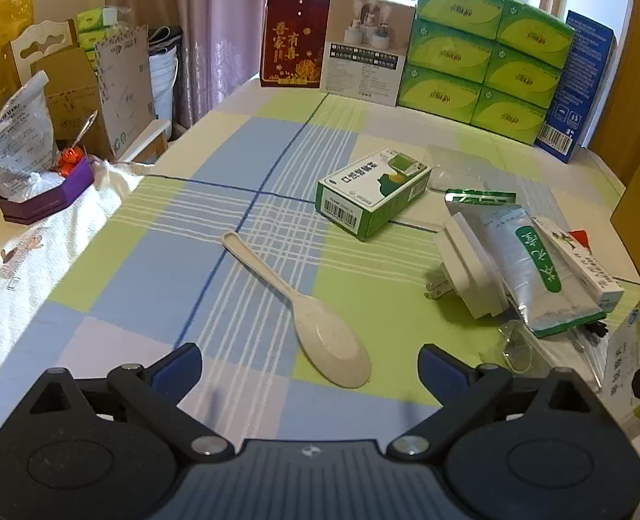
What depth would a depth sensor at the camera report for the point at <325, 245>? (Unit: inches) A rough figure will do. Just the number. 11
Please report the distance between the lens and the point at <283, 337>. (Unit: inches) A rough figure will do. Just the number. 8
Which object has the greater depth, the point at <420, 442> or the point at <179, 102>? point at <179, 102>
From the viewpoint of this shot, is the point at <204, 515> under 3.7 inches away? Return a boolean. True
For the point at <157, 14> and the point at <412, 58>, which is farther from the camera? point at <157, 14>
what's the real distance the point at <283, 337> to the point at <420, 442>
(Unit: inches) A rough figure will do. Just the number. 6
